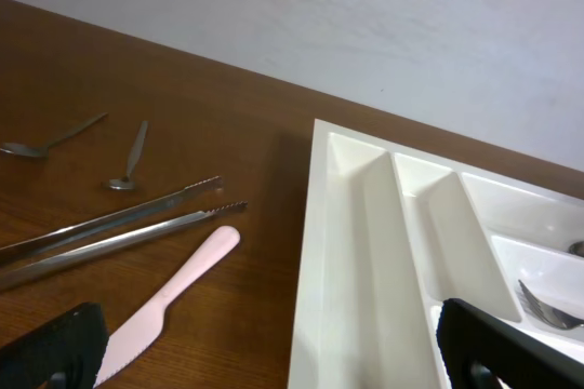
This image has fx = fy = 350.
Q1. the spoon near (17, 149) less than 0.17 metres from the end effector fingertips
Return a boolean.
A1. false

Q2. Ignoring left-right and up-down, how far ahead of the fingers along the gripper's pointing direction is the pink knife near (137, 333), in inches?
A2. Around 3.6 inches to go.

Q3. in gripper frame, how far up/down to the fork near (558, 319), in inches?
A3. For the arm to point straight at the fork near (558, 319), its up/down shift in the gripper frame is 7.1 inches down.

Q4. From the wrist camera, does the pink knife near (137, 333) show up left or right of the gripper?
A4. Left, as far as I can tell.

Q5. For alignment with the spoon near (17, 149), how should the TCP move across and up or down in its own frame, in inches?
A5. Move the gripper 9.3 inches left and 1.2 inches down.

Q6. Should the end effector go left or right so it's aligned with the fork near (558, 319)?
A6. Looks like right.

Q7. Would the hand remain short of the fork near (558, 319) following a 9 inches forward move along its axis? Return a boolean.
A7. false

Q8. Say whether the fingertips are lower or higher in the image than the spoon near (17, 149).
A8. In the image, the fingertips appear lower than the spoon near (17, 149).

